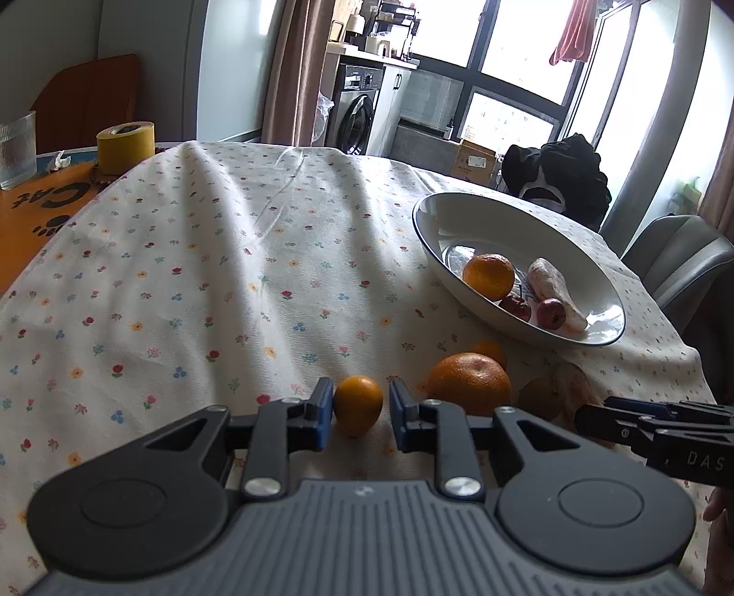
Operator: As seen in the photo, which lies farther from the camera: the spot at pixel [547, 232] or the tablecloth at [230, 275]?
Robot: the spot at pixel [547, 232]
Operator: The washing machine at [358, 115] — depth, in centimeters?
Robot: about 167.0 centimeters
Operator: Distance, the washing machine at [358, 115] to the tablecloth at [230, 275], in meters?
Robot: about 1.793 meters
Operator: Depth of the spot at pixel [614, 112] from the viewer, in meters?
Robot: about 1.242 meters
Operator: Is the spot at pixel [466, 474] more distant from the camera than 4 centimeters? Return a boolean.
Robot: true
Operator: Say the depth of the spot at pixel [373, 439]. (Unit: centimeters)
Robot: about 15.4 centimeters
